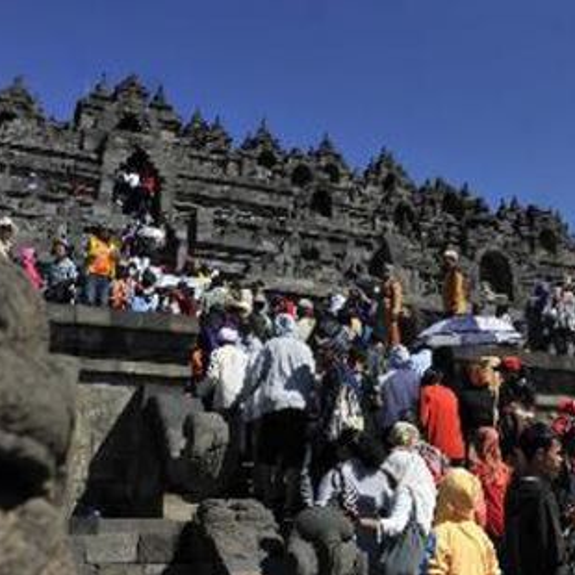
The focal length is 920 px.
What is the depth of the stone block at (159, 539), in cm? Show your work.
Edges: (137, 542), (180, 542)
Physical size ≈ 28.4 cm
Size in pixels = 180 - 137 = 43 px
Distance from the camera = focal length · physical size / size in pixels = 920 · 28.4 / 43 = 607.6 cm
